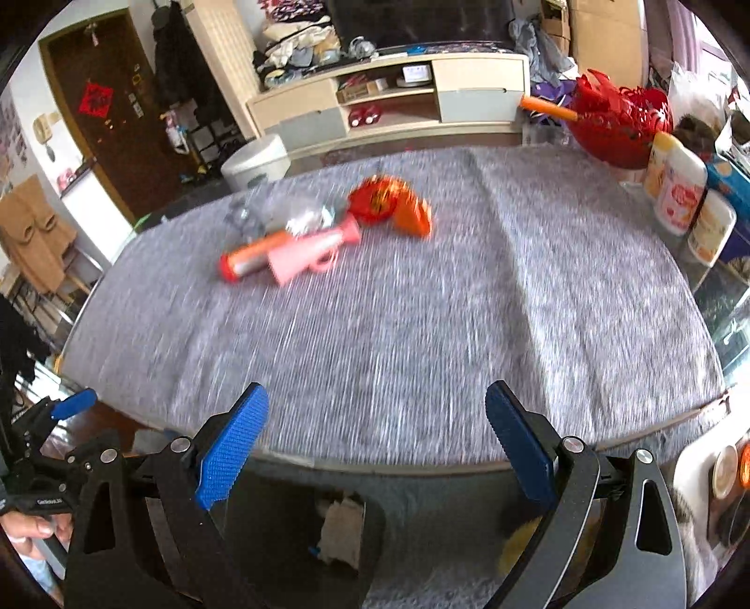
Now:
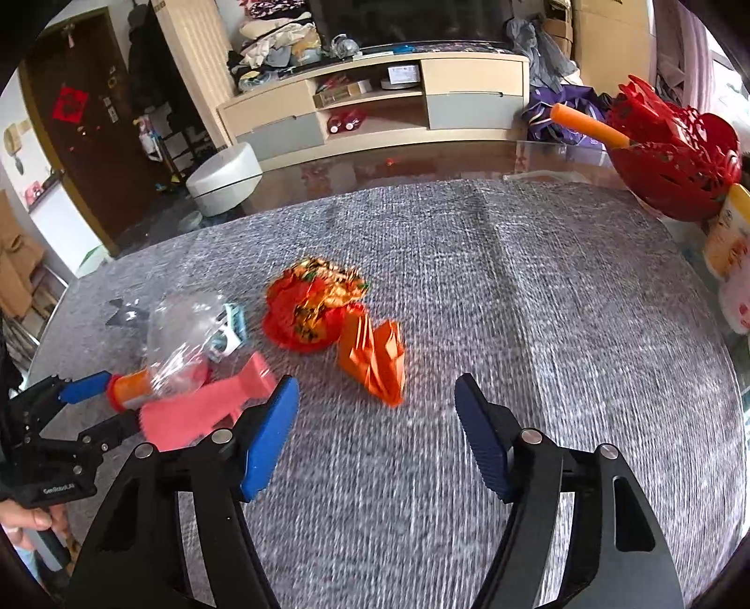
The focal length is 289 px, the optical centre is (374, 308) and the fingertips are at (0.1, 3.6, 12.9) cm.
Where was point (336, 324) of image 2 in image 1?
[395, 202]
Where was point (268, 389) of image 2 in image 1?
[357, 236]
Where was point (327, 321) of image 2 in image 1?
[390, 199]
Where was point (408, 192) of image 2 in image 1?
[426, 154]
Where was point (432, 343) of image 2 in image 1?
[445, 214]
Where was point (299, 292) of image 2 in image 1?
[372, 188]
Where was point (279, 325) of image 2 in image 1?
[356, 212]
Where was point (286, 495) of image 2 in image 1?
[367, 285]
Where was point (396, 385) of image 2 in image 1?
[429, 226]
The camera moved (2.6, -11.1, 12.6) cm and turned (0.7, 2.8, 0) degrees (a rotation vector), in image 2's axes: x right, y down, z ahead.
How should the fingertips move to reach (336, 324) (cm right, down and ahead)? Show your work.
In image 1: (395, 202)
Lens distortion: too large to triangulate
Estimated depth ≈ 14.9 cm
Right of the camera = (x - centre x) * depth / focal length = (336 - 374) * 14.9 / 289 = -2.0 cm
Down from the camera = (y - centre y) * depth / focal length = (324 - 308) * 14.9 / 289 = 0.8 cm
Offset = (right, down, depth) - fingertips = (-2.0, 0.8, 14.9) - (0.1, 3.6, 12.9) = (-2.1, -2.8, 2.0) cm
Between the fingers? no
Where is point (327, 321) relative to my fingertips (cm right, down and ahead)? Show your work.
In image 1: (390, 199)
Lens distortion: too large to triangulate
Estimated depth ≈ 14.7 cm
Right of the camera = (x - centre x) * depth / focal length = (327 - 374) * 14.7 / 289 = -2.4 cm
Down from the camera = (y - centre y) * depth / focal length = (321 - 308) * 14.7 / 289 = 0.7 cm
Offset = (right, down, depth) - fingertips = (-2.4, 0.7, 14.7) - (0.1, 3.6, 12.9) = (-2.5, -2.9, 1.8) cm
Between the fingers? no
